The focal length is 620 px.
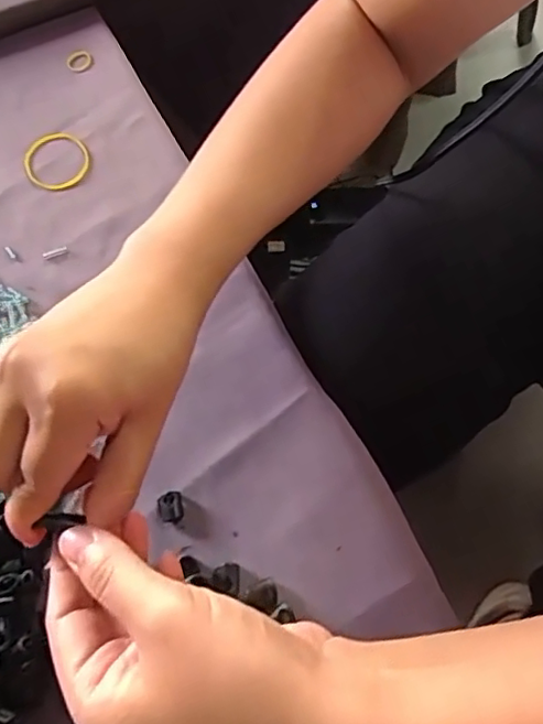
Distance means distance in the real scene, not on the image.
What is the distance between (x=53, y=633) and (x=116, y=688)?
39 millimetres

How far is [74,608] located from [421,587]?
0.546 feet

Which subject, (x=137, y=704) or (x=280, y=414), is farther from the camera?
(x=280, y=414)

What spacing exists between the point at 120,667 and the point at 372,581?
13.7cm

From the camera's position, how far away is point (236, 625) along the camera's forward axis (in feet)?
0.779

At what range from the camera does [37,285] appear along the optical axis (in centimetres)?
40.2

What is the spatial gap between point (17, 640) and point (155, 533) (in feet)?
0.247

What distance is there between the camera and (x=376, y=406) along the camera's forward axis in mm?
465

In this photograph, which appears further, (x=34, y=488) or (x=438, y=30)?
(x=438, y=30)

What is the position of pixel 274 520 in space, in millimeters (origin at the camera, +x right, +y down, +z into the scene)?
(2, 80, 350)

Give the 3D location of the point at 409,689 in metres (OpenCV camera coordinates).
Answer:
(0.048, 0.110, 0.236)

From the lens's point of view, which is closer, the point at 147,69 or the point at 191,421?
the point at 191,421

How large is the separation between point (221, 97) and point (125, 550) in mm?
492

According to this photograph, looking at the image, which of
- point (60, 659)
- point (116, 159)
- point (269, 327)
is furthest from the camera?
point (116, 159)

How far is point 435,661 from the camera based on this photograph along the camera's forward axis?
0.251 m

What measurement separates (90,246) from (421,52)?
0.800 ft

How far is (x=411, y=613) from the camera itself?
0.330 metres

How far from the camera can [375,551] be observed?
0.342m

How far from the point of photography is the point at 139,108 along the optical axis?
0.448 meters

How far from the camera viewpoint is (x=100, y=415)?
0.254 meters

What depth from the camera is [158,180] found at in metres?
0.426

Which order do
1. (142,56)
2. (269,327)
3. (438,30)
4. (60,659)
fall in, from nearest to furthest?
(60,659) < (438,30) < (269,327) < (142,56)

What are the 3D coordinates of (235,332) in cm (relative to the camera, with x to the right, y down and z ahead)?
(-2.2, -2.1, 39.0)
